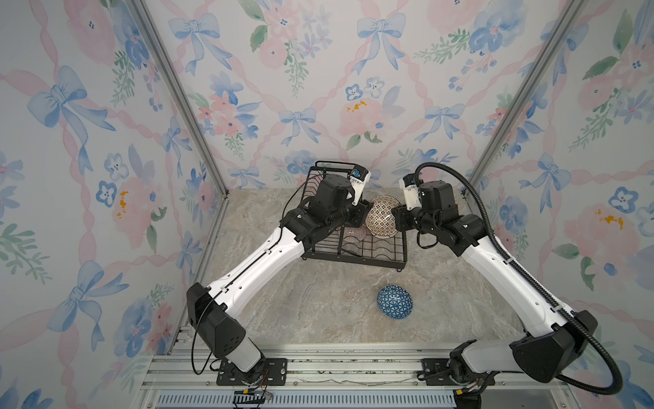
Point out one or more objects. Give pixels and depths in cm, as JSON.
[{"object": "blue triangle pattern bowl", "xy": [394, 301], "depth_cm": 88.5}, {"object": "aluminium base rail", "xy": [374, 376], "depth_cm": 75.9}]
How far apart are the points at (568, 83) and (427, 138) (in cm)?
43.2
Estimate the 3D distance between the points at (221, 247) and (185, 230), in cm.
15.3
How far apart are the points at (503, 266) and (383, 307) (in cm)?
47.5
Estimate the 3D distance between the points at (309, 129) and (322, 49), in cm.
28.6
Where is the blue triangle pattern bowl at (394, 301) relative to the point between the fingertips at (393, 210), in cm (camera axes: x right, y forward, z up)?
3.2, 11.4, -31.3
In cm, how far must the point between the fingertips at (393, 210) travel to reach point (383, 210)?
2.9
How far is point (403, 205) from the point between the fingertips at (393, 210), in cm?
9.9
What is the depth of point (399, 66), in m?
0.85
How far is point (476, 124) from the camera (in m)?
1.01
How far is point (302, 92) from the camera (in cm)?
91.2
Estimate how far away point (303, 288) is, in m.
0.92
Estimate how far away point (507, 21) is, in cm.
75.4
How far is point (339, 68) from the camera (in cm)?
85.4
